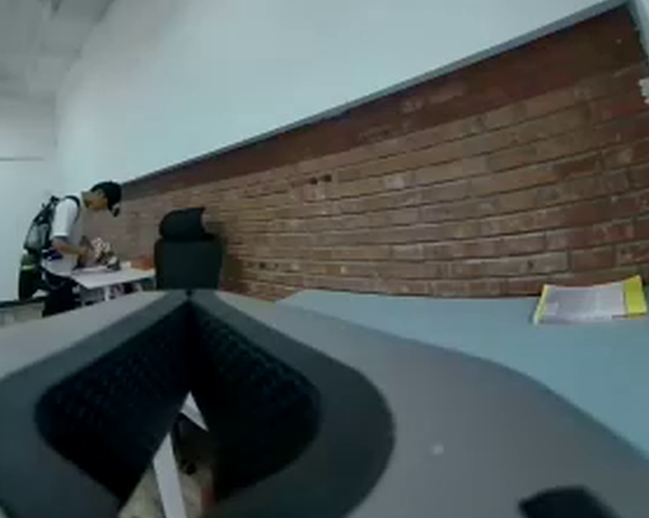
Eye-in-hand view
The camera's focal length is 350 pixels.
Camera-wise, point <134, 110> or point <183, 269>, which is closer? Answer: point <183, 269>
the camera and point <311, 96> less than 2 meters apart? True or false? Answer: True
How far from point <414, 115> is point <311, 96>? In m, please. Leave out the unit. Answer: 0.35
